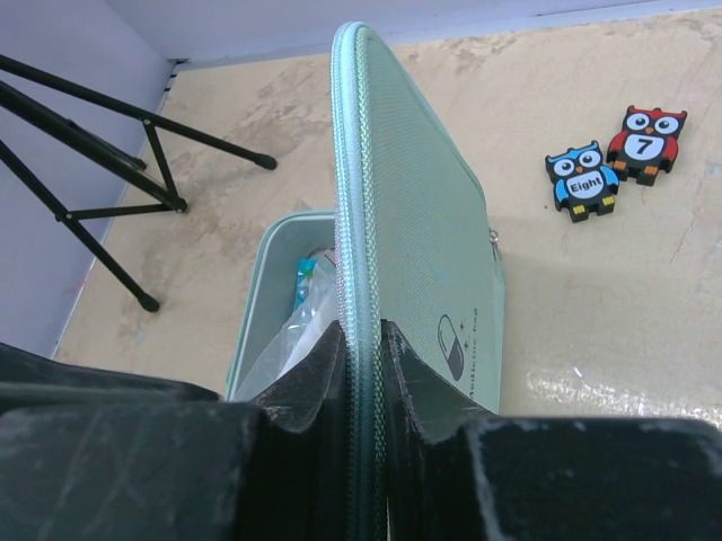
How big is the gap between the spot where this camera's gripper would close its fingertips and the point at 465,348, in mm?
88

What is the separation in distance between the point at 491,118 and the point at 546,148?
72 mm

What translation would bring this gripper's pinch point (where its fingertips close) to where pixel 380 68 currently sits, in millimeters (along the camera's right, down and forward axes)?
(5, -95, 12)

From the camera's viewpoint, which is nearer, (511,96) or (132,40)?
(511,96)

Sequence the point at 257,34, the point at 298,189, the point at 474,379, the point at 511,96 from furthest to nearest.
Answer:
the point at 257,34 → the point at 298,189 → the point at 511,96 → the point at 474,379

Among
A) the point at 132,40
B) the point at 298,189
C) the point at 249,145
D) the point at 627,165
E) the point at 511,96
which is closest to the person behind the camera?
the point at 627,165

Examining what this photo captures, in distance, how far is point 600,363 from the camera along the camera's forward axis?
364 mm

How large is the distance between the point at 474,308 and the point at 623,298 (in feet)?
0.683

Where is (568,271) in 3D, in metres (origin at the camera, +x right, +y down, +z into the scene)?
(0.178, -0.006, 0.398)

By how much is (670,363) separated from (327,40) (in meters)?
0.581

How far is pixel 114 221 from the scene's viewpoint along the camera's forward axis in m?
0.688

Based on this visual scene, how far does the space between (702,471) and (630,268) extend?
1.316 feet

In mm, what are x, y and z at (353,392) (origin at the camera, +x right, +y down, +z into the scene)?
(-4, 29, 113)

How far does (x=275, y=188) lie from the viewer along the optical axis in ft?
1.884

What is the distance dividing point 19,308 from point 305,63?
1.799 feet

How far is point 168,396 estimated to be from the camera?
0.112 m

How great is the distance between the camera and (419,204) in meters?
0.176

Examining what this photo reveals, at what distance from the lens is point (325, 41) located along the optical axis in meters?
0.635

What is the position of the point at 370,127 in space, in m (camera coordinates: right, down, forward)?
(0.000, -0.048, 0.143)

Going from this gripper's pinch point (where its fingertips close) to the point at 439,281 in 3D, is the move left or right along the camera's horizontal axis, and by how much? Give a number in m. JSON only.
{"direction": "right", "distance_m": 0.031}

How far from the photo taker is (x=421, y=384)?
9.0cm

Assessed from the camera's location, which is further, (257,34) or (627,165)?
(257,34)

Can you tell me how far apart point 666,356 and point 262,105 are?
0.580 m

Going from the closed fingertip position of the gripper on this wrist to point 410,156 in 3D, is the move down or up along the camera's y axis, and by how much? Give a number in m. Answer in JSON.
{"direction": "up", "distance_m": 0.065}

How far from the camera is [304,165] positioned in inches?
22.40

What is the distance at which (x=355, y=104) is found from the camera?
141 millimetres

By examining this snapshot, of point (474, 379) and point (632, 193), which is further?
point (632, 193)
